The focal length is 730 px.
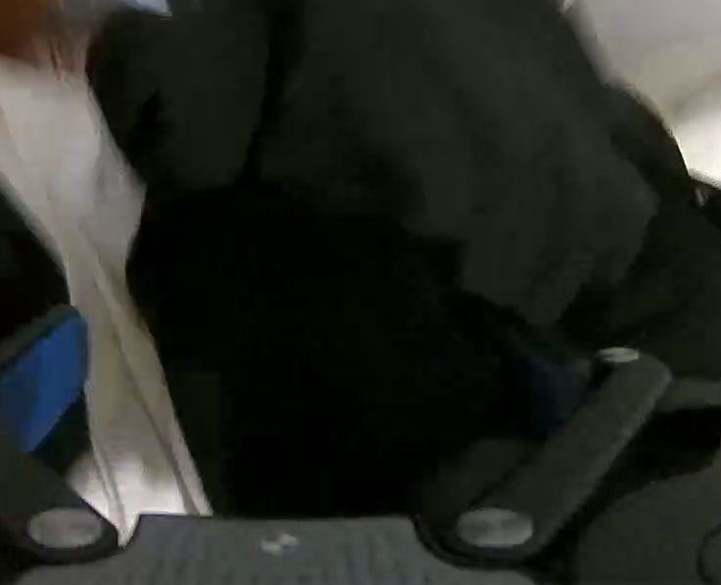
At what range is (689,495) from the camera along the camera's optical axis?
7.0 centimetres

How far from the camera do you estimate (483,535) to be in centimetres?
6.8

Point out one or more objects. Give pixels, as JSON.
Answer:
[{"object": "black garment", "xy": [364, 89]}]

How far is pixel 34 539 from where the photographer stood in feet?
0.205

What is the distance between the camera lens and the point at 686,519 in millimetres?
67

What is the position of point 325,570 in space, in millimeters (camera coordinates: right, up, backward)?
(-3, -25, -63)

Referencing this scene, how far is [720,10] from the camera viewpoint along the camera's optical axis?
101.0cm

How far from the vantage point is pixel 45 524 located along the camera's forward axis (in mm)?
65

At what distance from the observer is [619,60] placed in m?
1.068

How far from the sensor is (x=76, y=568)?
0.060m
